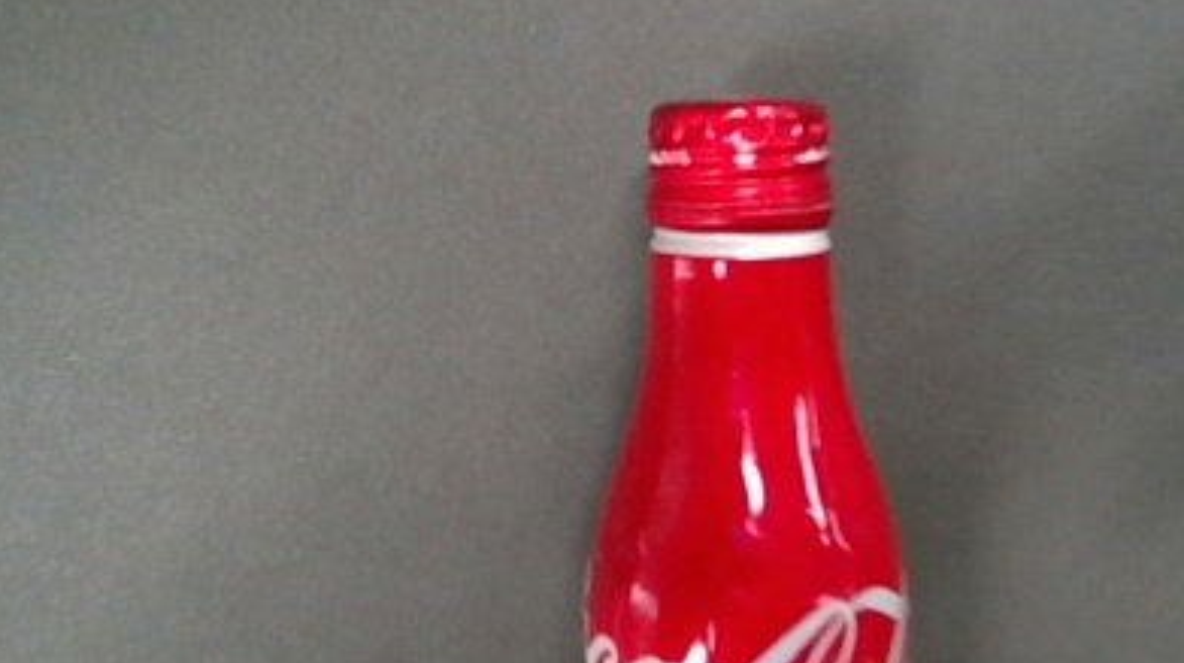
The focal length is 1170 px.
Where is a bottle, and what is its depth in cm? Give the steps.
Location: (743, 582)
Opposite edges: (588, 591), (903, 591)
Size in pixels = 903 - 588 = 315 px
True size ≈ 4.4 cm
Depth = focal length × true size / size in pixels = 1170 × 4.4 / 315 = 16.3 cm
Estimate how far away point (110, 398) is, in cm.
20.4
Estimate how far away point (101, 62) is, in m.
0.193
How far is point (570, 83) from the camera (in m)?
0.194
